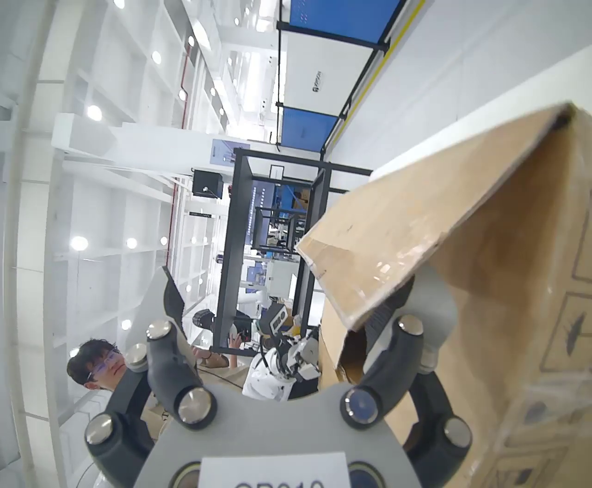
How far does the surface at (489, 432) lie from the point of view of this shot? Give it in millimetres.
93 millimeters
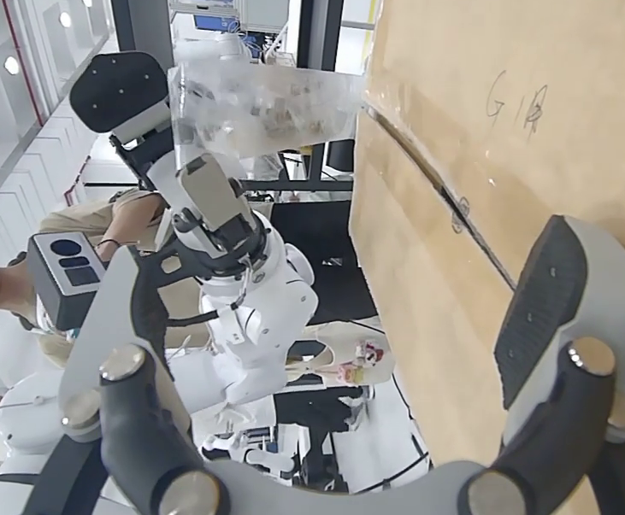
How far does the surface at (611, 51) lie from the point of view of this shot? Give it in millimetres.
84 millimeters
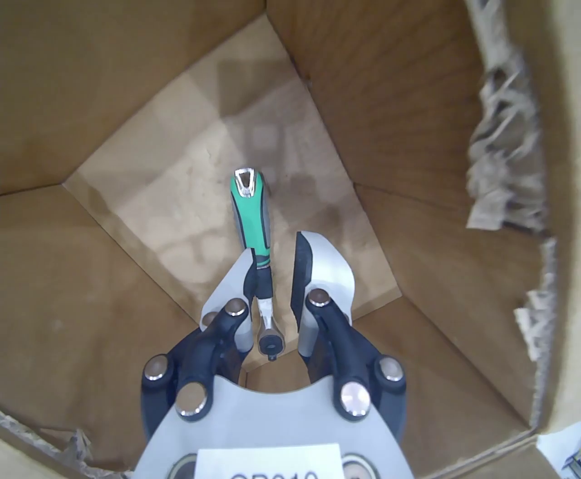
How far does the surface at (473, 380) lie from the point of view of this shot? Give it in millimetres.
156 millimeters
